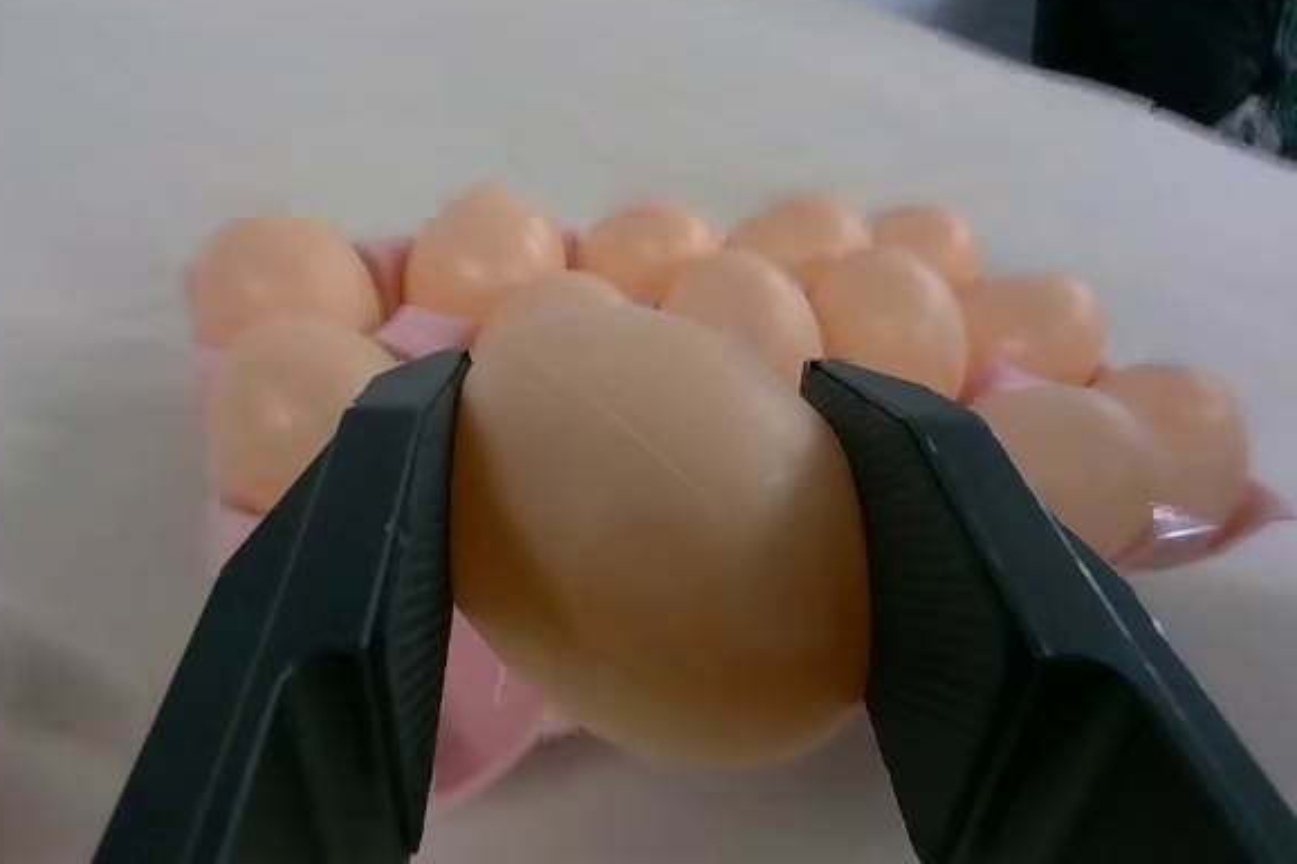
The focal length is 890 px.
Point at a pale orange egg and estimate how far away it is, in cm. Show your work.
Location: (889, 315)
Opposite edges: (817, 287), (965, 338)
Size in the image = sqrt((965 - 817)^2 + (338 - 287)^2) = 157 px
True size: about 3.6 cm
Depth = focal length * true size / size in the image = 890 * 3.6 / 157 = 20.4 cm
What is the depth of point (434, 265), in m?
0.207
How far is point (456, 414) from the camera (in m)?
0.091
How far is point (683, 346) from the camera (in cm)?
9.3
